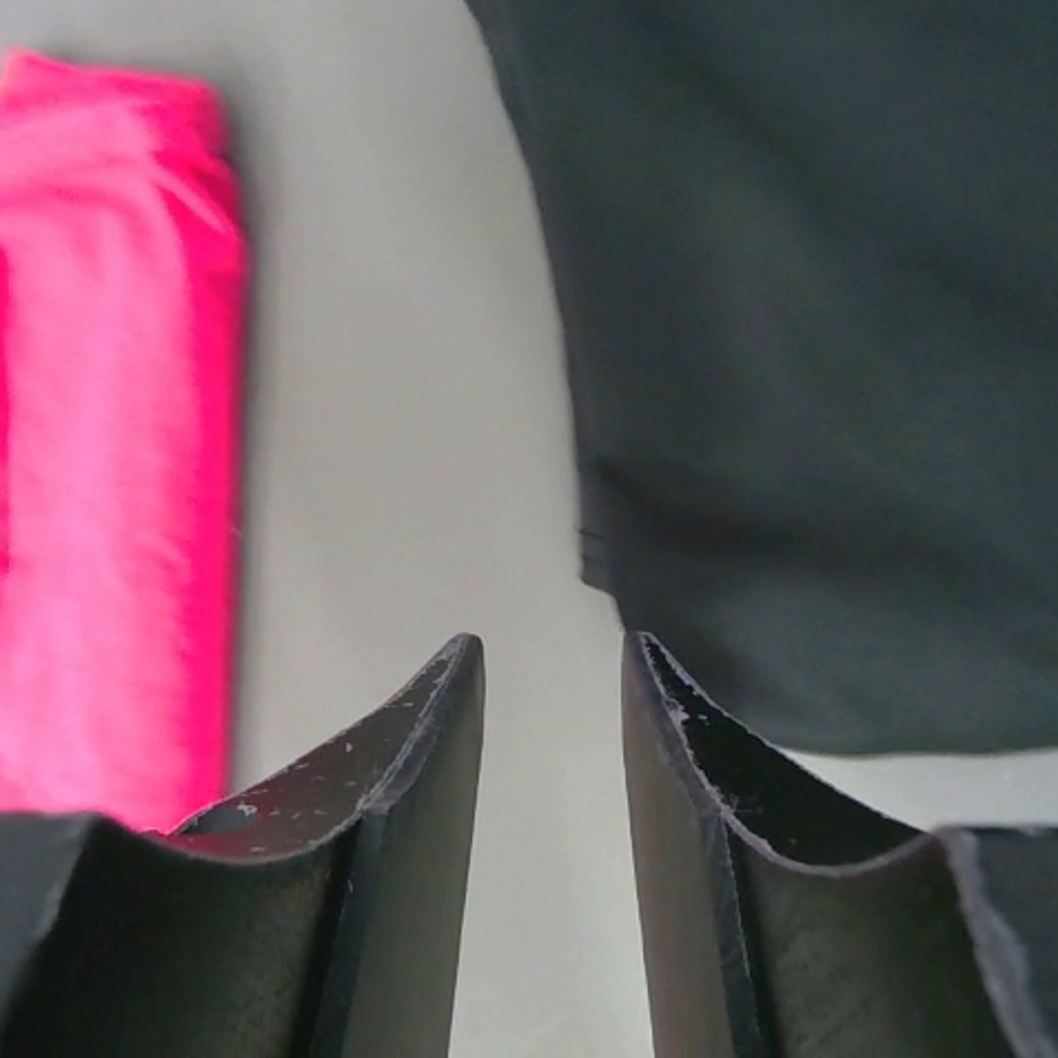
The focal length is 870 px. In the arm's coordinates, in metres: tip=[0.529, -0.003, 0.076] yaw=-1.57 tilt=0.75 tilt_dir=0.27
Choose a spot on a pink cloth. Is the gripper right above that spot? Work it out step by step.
Pink cloth: pixel (52, 242)
Where the gripper would land: (604, 589)
Error right in the picture ≈ -0.128 m
Error up in the picture ≈ 0.077 m
Picture right, in the arm's axes = (cos(yaw), sin(yaw)) = (cos(-1.57), sin(-1.57)) = (0.001, -1.000)
Picture up, in the arm's axes = (-sin(yaw), cos(yaw)) = (1.000, 0.001)
Move = error right * picture right + error up * picture up = -0.128 * (0.001, -1.000) + 0.077 * (1.000, 0.001) = (0.077, 0.128) m
New position = tip + move = (0.529, -0.003) + (0.077, 0.128) = (0.606, 0.125) m
Length of the move = sqrt(0.077^2 + 0.128^2) = 0.149 m
Lined up (within 0.02 m)? 0.149 >= 0.02, so no
